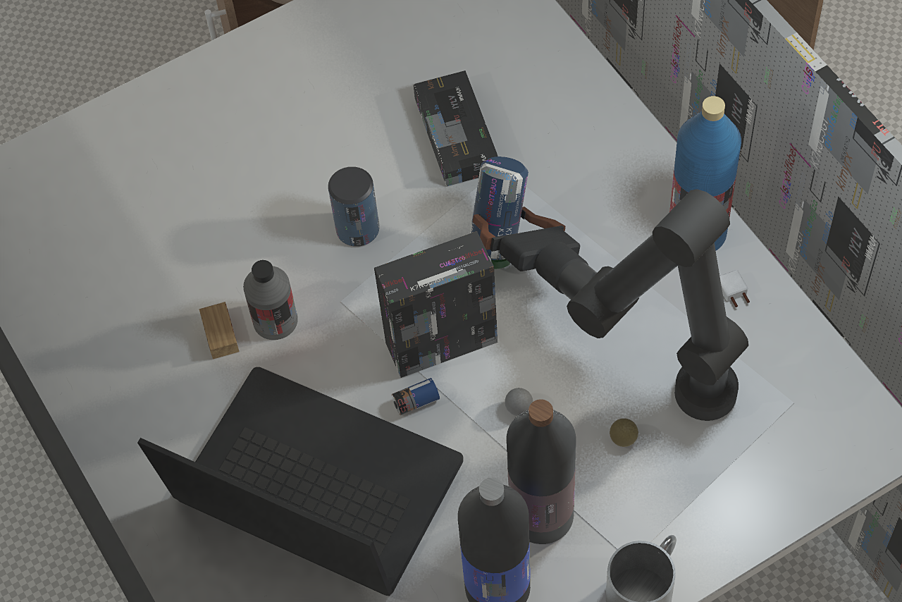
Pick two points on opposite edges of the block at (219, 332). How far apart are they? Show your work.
True size ≈ 7.9 cm
Opposite edges: (212, 305), (225, 355)
Size in the image = √((225 - 212)² + (355 - 305)²) = 52 px
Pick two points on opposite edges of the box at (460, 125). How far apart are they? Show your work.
True size ≈ 9.0 cm
Opposite edges: (428, 137), (483, 117)
Size in the image = √((483 - 428)² + (137 - 117)²) = 59 px
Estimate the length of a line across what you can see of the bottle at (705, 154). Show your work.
True size ≈ 8.6 cm
Opposite edges: (675, 151), (738, 158)
Size in the image = √((738 - 675)² + (158 - 151)²) = 63 px
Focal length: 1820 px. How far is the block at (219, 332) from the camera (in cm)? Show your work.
Distance = focal length · true size / size in the image = 1820 · 7.9 / 52 = 276.5 cm
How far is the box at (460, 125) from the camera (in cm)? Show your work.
Distance = focal length · true size / size in the image = 1820 · 9.0 / 59 = 277.6 cm
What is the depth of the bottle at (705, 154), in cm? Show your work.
Distance = focal length · true size / size in the image = 1820 · 8.6 / 63 = 248.4 cm
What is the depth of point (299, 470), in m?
2.526
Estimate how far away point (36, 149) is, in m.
2.845
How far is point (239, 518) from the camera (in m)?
2.438
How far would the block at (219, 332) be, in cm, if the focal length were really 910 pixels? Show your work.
Distance = focal length · true size / size in the image = 910 · 7.9 / 52 = 138.2 cm
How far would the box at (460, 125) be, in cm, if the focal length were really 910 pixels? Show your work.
Distance = focal length · true size / size in the image = 910 · 9.0 / 59 = 138.8 cm
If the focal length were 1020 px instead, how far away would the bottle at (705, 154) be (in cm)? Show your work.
Distance = focal length · true size / size in the image = 1020 · 8.6 / 63 = 139.2 cm
